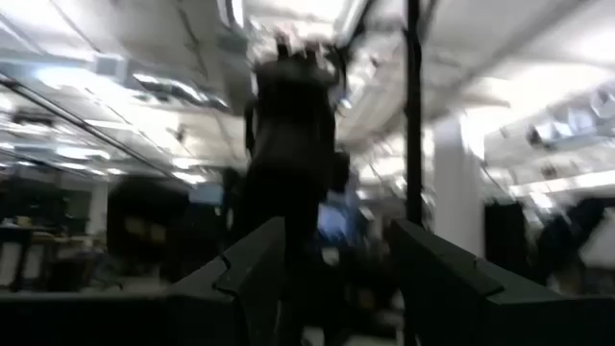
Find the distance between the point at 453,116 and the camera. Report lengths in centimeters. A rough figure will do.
378
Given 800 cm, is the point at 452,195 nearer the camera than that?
Yes.
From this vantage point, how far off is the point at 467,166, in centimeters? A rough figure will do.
363
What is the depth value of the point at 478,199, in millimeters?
3555
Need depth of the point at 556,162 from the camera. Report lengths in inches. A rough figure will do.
154
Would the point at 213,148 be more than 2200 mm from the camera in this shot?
Yes.
